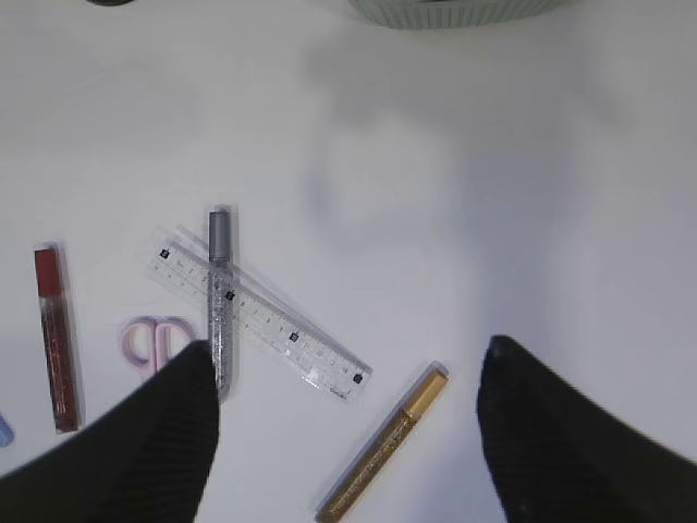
the point at (635, 283) range from camera: 0.32 m
greater camera distance (the point at (627, 438), the point at (404, 440)): The point at (404, 440)
range to the point at (284, 386): 0.36 m
the point at (247, 94) depth (from camera): 0.35 m
distance camera to the point at (660, 338): 0.32 m
the point at (464, 74) distance from lens: 0.33 m
